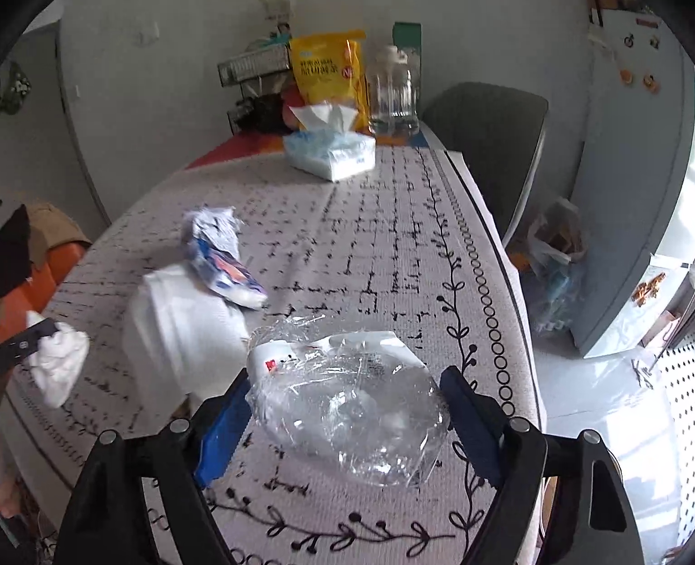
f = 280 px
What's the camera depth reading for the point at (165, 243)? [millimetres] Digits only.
319

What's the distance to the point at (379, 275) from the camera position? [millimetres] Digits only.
238

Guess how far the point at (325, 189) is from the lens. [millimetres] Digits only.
373

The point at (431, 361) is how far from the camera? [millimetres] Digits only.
174

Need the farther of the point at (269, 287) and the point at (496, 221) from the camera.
point at (496, 221)

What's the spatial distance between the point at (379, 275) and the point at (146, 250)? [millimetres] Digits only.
324

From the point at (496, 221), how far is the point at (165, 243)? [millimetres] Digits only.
782

